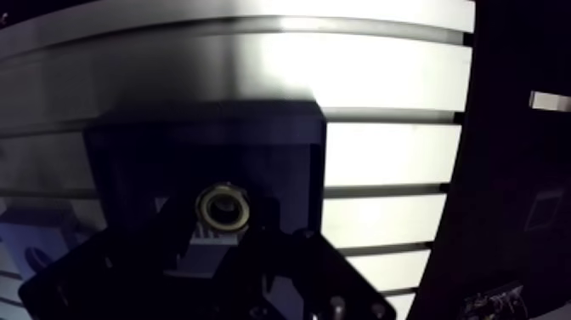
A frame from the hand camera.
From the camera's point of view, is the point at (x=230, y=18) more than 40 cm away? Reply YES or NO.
NO.
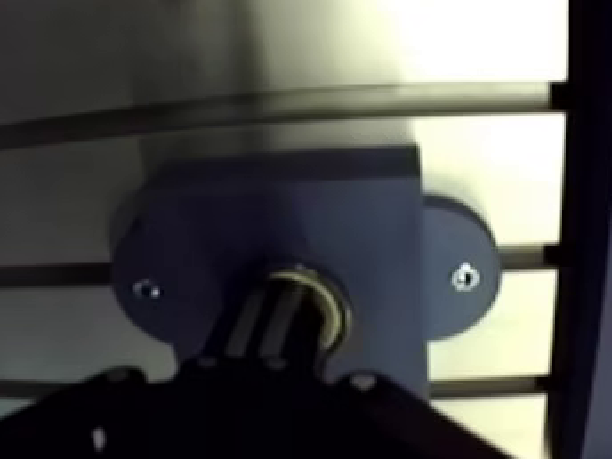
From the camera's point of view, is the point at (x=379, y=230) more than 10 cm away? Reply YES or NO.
YES.
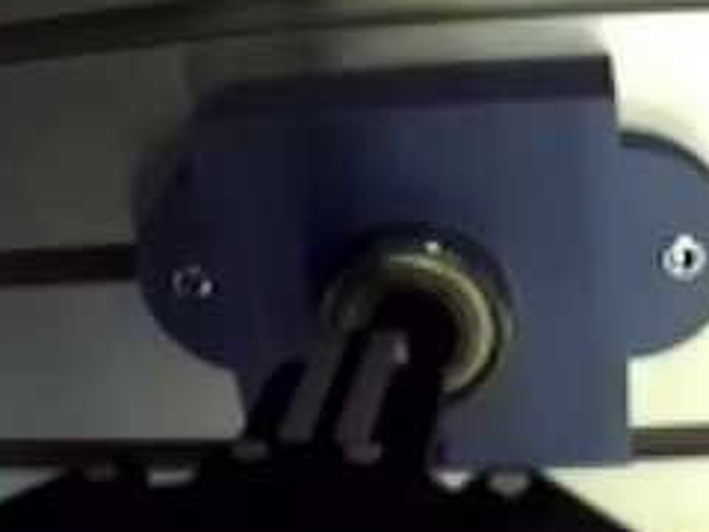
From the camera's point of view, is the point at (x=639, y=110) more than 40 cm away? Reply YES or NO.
NO.
